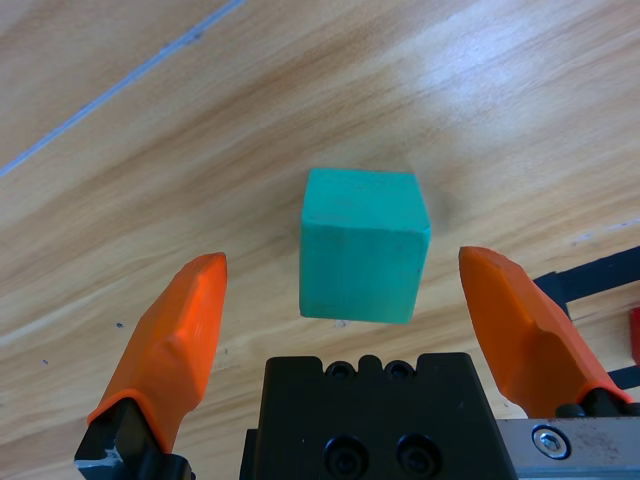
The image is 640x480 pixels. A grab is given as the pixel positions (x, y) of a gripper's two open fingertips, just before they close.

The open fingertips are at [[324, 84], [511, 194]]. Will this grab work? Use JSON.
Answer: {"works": false, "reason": "slips"}

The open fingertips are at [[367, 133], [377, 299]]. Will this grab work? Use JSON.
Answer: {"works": true}

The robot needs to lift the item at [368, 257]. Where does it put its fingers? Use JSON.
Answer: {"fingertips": [[277, 221], [439, 234]]}

